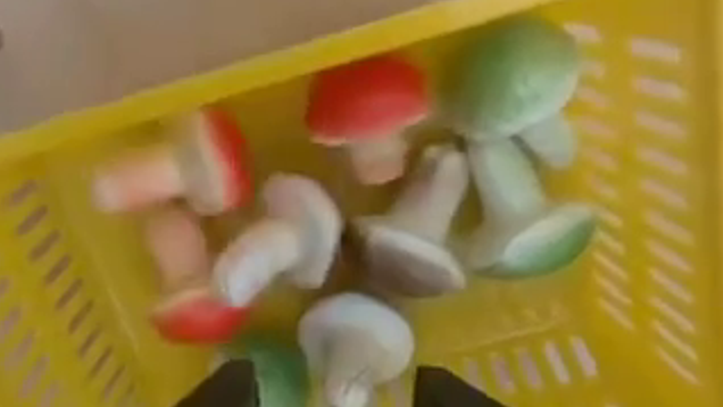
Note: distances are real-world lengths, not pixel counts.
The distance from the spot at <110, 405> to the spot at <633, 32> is 14.9 cm.
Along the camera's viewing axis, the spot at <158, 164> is 16.0 cm out.
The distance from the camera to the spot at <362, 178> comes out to 17.2 cm.
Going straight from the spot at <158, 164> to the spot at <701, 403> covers 12.5 cm.
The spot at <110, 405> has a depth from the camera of 18.6 cm.
